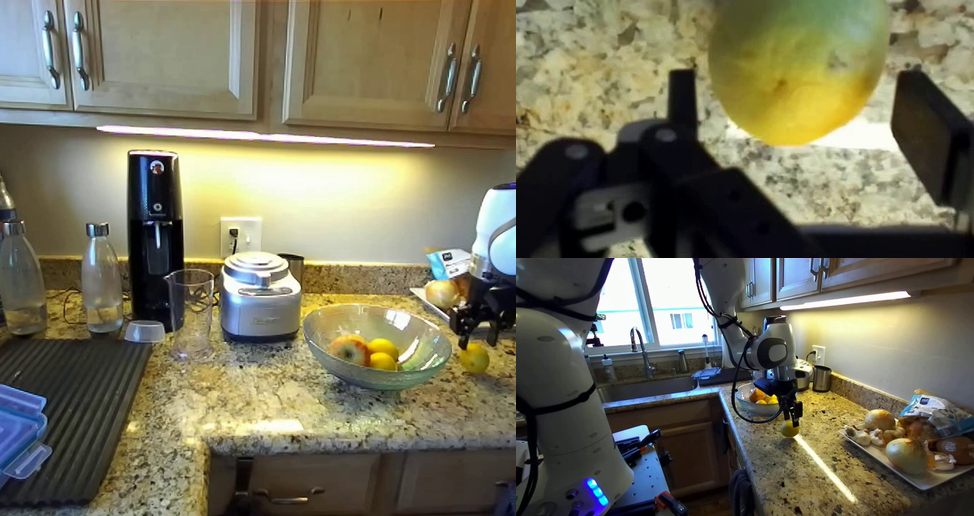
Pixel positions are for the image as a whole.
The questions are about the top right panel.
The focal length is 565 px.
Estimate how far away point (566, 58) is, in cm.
24.2
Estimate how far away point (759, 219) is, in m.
0.09
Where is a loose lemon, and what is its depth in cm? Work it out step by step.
Location: (800, 40)
Edges: (708, 45), (888, 44)
Apparent span = √((888 − 708)² + (45 − 44)²) = 180 px
True span ≈ 5.4 cm
Distance = focal length × true span / apparent span = 565 × 5.4 / 180 = 16.9 cm
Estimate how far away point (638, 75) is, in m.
0.24
